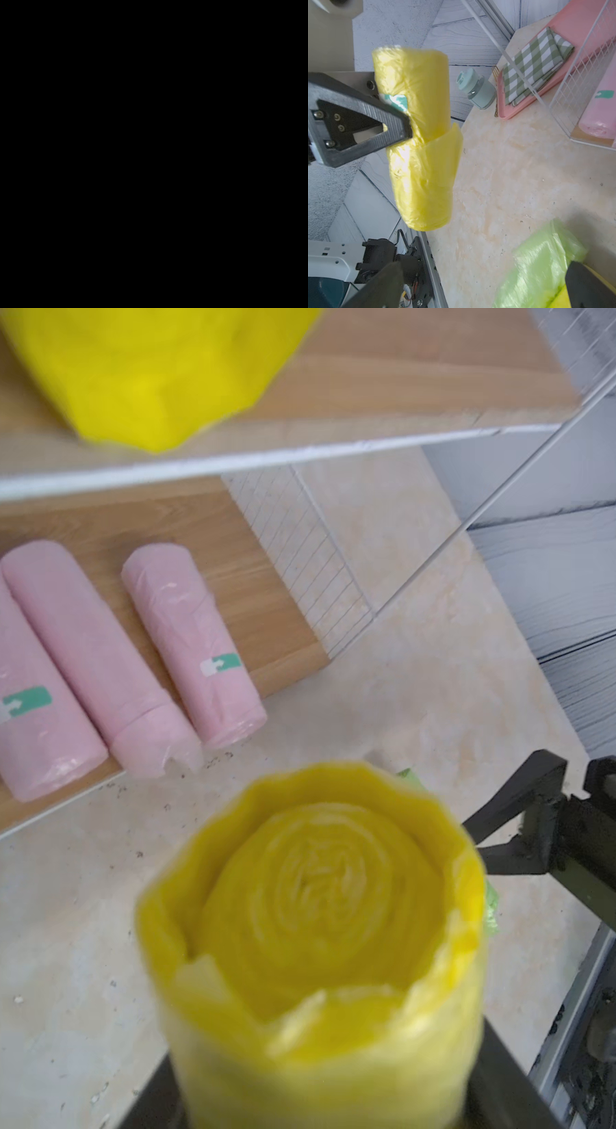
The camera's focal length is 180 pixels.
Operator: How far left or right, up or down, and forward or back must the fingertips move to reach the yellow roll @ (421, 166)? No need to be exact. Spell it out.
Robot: Left: five centimetres / up: three centimetres / forward: six centimetres
